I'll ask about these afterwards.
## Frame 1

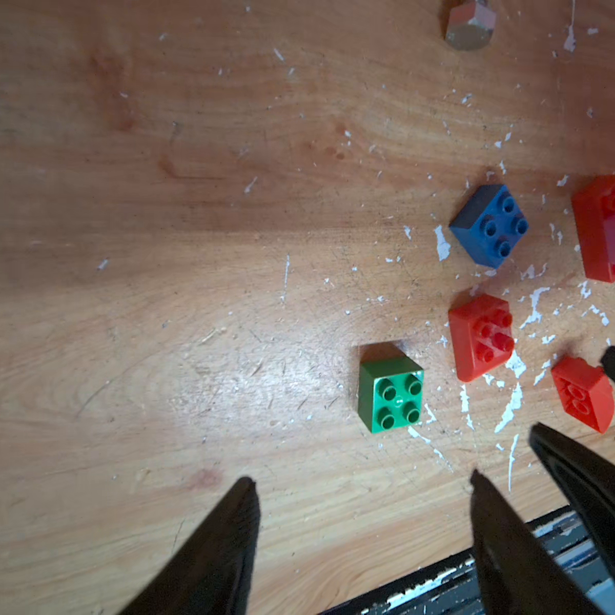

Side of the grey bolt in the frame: right.
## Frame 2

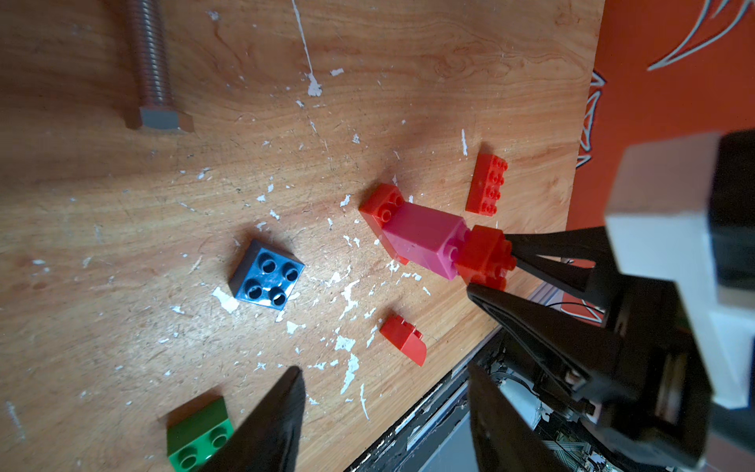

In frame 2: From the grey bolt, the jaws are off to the right as seen in the photo.
